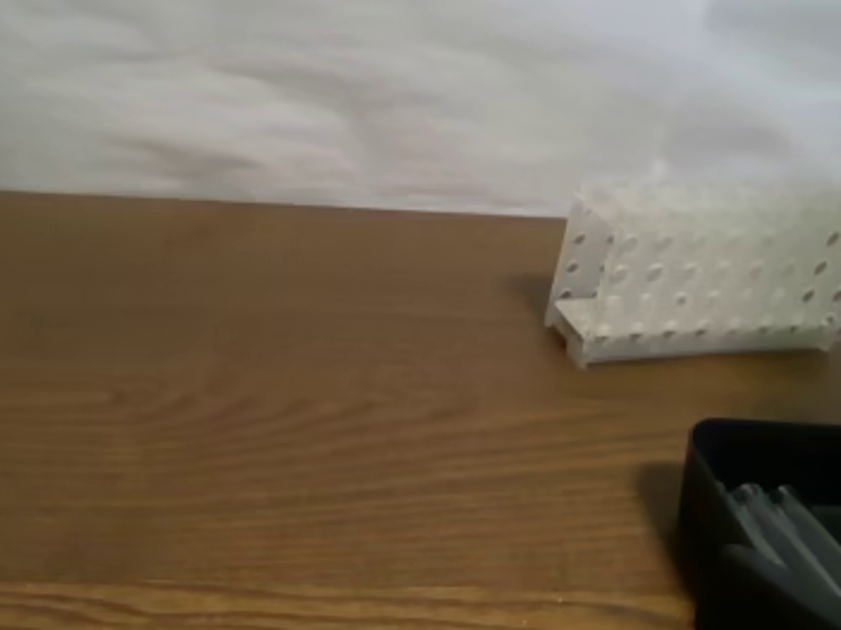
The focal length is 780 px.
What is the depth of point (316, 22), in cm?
56.4
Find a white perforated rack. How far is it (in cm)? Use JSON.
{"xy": [706, 268], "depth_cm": 44.0}
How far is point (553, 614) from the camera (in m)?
0.306
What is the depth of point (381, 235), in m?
0.595
